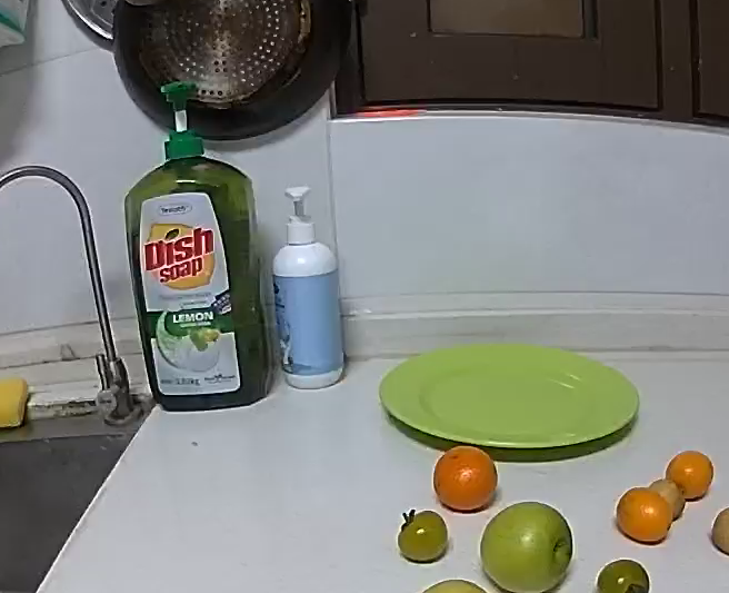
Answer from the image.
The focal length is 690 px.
<question>How do the point at (569, 320) and the point at (20, 445) compare, which is closer to the camera? Tell me briefly.</question>
<answer>The point at (20, 445).</answer>
<question>Check whether the distance from the camera to the point at (616, 437) is below 30 centimeters.</question>
<answer>No</answer>
<question>what is distance of the point at (463, 480) to the camera
A rough figure will do. Tell me briefly.</question>
<answer>The point at (463, 480) sits about 41 centimeters away.</answer>
<question>How far into the scene is the point at (17, 503), counting from the camera? A rough figure will do. Tell me briefly.</question>
<answer>The point at (17, 503) sits about 62 centimeters away.</answer>
<question>how far away is the point at (723, 226) from the camera in this shot
A rough figure will do. Tell me briefly.</question>
<answer>Approximately 69 centimeters.</answer>
<question>Find the depth of the point at (480, 521). A rough figure will do. Tell me briefly.</question>
<answer>I'd say 40 centimeters.</answer>
<question>Could you work out the distance between the point at (569, 320) and the point at (616, 437)? A rough figure will do. Tell me briefly.</question>
<answer>Approximately 21 centimeters.</answer>
